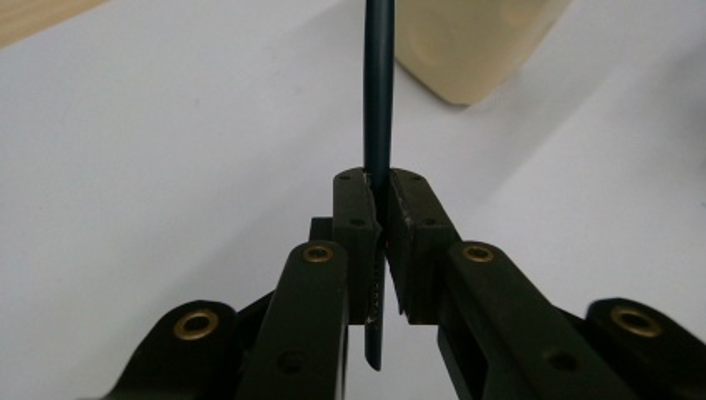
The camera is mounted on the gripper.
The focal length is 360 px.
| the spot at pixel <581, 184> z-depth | 0.23 meters |
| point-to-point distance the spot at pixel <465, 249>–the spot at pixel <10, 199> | 0.24 meters |
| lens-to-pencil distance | 0.09 meters |
